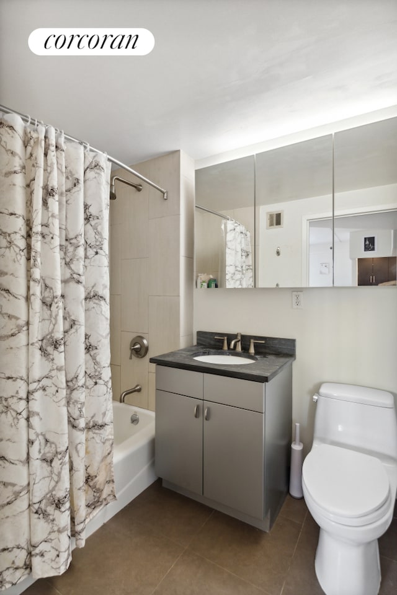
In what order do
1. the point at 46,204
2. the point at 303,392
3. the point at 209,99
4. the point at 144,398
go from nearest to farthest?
1. the point at 46,204
2. the point at 209,99
3. the point at 303,392
4. the point at 144,398

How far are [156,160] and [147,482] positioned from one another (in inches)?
93.2

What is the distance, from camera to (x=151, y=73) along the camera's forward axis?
148 centimetres

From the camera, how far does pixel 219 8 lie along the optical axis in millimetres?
1138

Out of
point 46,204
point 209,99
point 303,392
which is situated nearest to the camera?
point 46,204

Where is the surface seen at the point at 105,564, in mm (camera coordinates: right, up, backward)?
(-444, -1269, -1419)

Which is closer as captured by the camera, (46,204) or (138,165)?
(46,204)

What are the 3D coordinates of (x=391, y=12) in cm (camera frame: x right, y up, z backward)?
(75, 110, -116)

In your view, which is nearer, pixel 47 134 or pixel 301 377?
pixel 47 134

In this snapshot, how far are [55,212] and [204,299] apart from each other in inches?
54.9

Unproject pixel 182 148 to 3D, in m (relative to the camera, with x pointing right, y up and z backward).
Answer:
(-0.12, 1.12, -2.23)

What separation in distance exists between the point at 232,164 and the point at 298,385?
5.36 ft

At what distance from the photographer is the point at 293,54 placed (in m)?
1.36

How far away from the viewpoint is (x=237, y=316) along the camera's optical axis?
2264 mm

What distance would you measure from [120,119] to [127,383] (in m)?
1.99

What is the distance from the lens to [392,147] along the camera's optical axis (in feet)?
5.57

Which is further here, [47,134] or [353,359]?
[353,359]

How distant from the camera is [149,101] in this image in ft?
5.56

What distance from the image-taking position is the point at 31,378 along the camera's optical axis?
3.74 ft

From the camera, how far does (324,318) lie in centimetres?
193

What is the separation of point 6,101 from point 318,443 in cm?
265

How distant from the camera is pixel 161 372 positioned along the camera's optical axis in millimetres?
1877

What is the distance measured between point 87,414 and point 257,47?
1826mm
